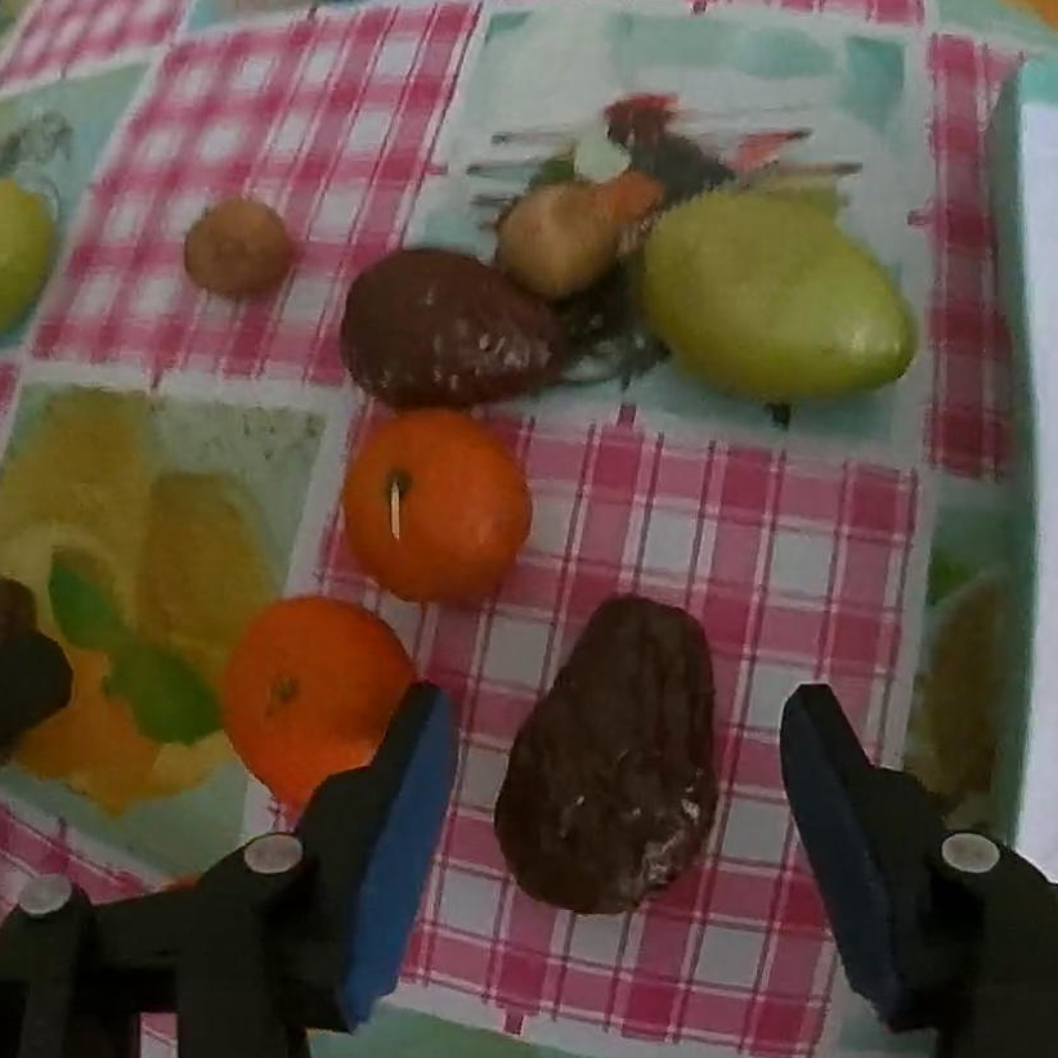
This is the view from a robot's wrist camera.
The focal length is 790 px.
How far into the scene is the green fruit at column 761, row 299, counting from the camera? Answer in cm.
12.5 cm
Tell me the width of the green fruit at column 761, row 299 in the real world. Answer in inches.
1.8 in
